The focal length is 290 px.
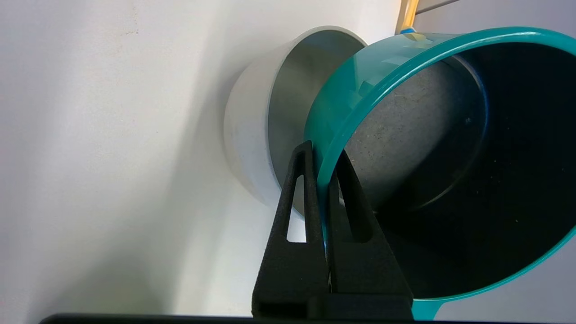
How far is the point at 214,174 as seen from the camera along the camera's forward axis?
0.695ft

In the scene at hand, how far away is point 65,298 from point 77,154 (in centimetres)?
7.5

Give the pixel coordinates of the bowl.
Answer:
(252, 130)

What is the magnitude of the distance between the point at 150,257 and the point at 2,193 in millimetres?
79

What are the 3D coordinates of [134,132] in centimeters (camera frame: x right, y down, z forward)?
(-9.1, -1.9, 17.1)

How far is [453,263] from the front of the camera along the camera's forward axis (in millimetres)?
124

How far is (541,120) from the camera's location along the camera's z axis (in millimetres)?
111

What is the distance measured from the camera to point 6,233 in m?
0.13

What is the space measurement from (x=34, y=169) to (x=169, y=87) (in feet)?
0.27

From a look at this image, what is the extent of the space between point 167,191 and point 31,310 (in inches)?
3.34

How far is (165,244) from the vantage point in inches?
7.38

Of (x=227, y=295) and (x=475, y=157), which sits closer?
(x=475, y=157)

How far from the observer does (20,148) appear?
13.5 cm

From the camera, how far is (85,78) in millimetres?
151

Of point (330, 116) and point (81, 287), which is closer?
point (330, 116)

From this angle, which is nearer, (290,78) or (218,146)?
(218,146)

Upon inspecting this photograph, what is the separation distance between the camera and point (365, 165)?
138 mm

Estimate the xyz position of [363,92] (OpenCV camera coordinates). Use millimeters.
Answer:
(20, -20, 78)
